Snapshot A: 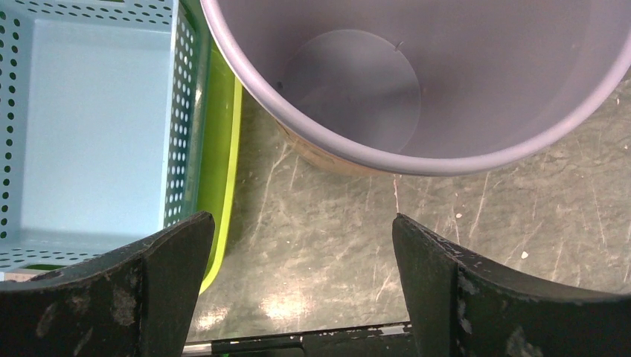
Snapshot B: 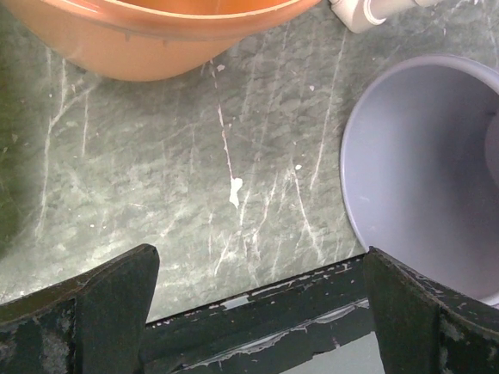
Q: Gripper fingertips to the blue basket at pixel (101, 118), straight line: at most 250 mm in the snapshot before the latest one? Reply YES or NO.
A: NO
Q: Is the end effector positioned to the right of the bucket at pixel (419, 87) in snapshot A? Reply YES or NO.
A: NO
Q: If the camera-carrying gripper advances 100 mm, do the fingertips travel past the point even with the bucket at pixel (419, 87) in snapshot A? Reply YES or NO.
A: NO
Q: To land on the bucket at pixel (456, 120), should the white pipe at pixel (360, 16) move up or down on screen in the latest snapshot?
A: down
